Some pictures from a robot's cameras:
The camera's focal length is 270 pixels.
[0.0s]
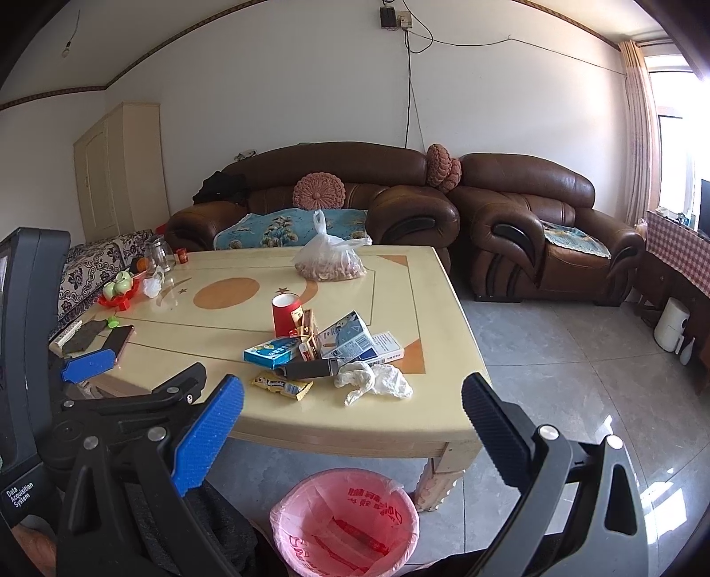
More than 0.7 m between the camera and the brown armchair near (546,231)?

Yes

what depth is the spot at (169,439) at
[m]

0.06 m

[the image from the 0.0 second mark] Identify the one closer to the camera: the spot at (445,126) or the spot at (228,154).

The spot at (445,126)

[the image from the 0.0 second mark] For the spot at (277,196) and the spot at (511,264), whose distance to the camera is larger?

The spot at (277,196)

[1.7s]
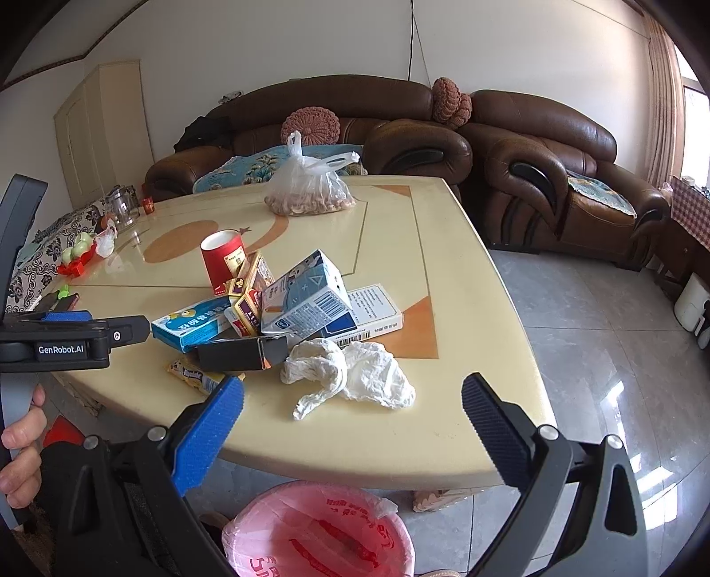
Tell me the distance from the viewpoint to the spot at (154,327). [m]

0.24 m

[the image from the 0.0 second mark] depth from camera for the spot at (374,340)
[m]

0.50 m

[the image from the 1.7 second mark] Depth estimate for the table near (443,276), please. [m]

0.37 m

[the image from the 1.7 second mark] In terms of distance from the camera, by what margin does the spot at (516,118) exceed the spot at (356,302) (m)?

0.94 m

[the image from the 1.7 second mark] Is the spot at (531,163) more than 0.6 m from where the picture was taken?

Yes

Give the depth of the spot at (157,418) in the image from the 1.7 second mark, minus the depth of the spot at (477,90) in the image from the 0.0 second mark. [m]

-1.34 m

